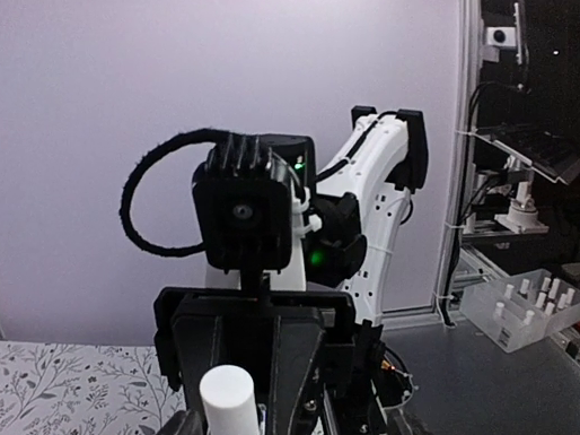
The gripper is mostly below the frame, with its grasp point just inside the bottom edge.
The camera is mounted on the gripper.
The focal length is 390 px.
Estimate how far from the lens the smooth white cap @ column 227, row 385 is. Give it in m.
0.102 meters

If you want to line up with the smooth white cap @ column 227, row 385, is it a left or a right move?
left

